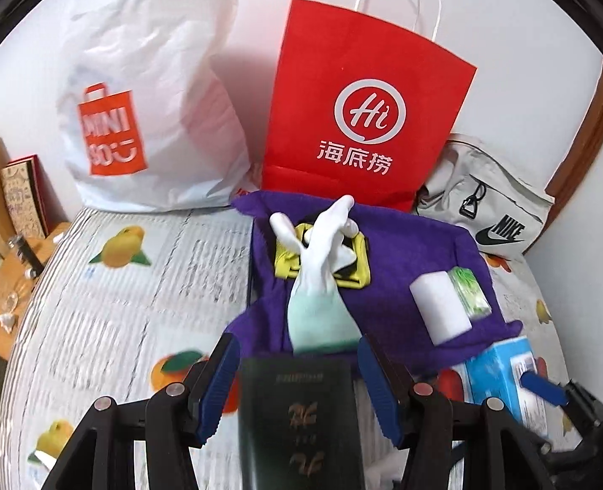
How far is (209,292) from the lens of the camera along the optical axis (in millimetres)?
245

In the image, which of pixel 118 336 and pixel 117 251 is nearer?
pixel 118 336

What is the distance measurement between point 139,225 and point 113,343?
0.154 metres

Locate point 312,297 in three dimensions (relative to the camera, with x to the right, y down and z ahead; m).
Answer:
(0.010, 0.046, 0.229)

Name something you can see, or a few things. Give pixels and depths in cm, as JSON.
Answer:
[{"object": "white glove", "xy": [318, 271], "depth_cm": 22.5}, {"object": "white sponge block", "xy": [438, 309], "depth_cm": 25.2}, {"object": "blue carton", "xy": [502, 377], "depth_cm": 18.4}, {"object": "green tissue pack", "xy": [470, 292], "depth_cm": 29.0}, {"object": "grey Nike bag", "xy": [489, 208], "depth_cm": 34.6}, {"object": "purple towel", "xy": [392, 258], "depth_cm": 32.9}]

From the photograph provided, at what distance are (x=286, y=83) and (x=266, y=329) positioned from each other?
0.259m

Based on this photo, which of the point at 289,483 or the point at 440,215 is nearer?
the point at 289,483

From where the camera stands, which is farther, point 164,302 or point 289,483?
point 164,302

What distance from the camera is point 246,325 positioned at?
0.193 meters

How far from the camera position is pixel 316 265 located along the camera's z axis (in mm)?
225

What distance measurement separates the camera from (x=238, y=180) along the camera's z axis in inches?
12.81

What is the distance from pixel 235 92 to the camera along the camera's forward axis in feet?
1.124

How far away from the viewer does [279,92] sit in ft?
0.849

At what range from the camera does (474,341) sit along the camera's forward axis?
255mm

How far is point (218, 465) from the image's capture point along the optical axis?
14.0cm

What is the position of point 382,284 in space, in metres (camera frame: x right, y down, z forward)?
(0.096, 0.046, 0.295)

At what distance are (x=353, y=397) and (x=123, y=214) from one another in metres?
0.341

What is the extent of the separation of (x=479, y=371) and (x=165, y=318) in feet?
1.126
